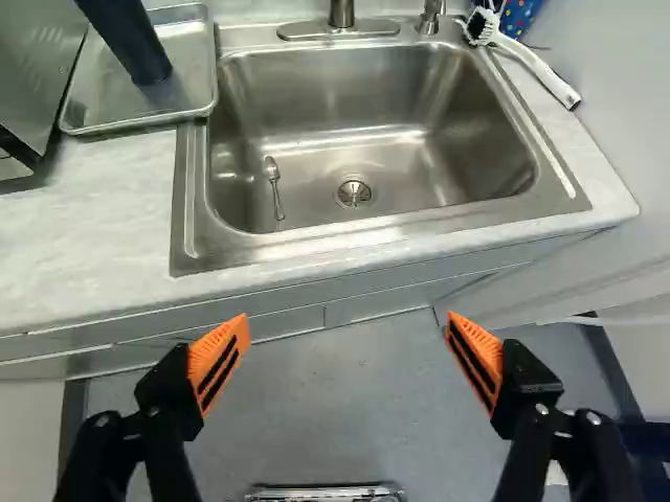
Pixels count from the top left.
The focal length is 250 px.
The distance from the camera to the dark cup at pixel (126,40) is 379 mm.
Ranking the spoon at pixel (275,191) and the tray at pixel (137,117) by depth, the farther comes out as the spoon.
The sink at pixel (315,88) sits 581 mm from the camera.
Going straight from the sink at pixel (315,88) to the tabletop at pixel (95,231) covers 515 mm.
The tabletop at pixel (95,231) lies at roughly 339 mm from the camera.
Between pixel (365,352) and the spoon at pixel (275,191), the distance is 834 mm.
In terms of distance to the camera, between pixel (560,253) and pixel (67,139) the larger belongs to pixel (560,253).
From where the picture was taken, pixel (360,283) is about 441 mm away.
